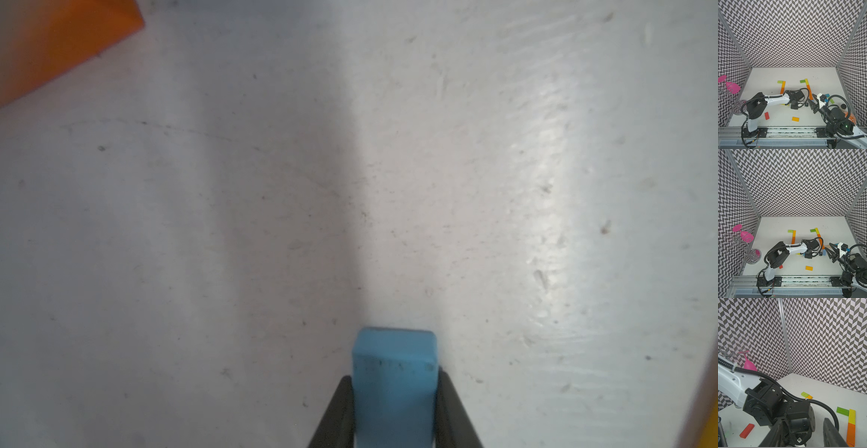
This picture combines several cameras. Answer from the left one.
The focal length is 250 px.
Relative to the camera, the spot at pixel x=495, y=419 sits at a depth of 92 mm.
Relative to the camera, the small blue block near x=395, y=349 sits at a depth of 79 mm.
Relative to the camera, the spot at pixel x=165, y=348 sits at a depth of 110 mm.
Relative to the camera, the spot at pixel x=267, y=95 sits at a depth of 79 mm.
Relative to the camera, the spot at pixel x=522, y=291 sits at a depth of 81 mm.
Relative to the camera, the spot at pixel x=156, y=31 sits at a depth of 80 mm.
